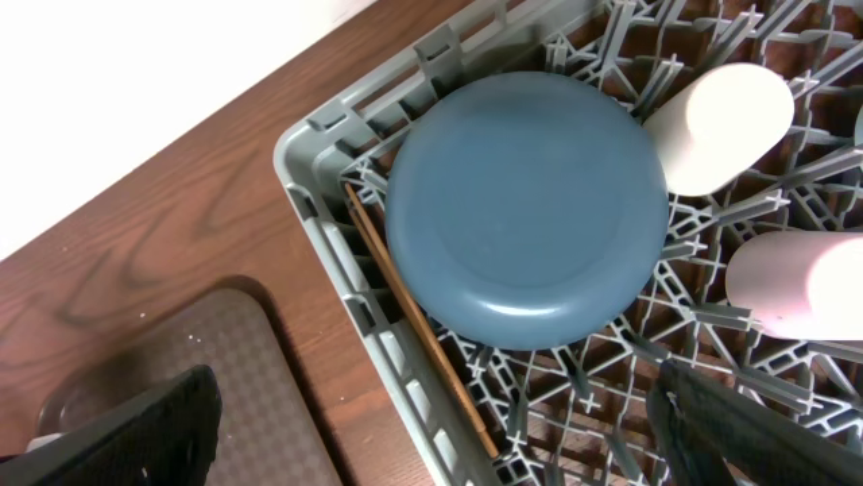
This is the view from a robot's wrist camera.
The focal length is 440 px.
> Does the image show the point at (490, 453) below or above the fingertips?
below
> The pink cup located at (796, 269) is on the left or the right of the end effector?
right
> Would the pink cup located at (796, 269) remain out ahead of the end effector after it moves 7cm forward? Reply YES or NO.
YES
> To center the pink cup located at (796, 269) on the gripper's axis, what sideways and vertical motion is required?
right: 21.2cm; down: 4.7cm
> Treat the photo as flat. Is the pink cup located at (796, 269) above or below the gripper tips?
above
